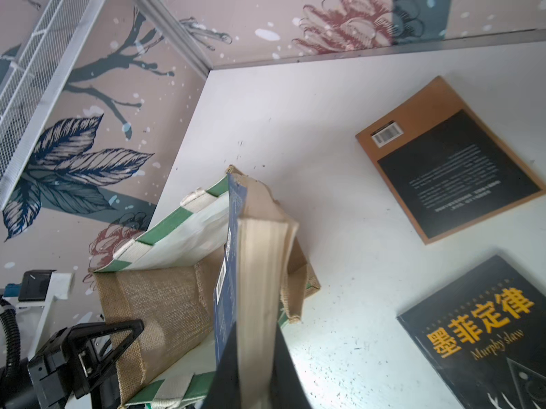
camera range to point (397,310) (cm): 36
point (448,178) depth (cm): 36
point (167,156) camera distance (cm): 73
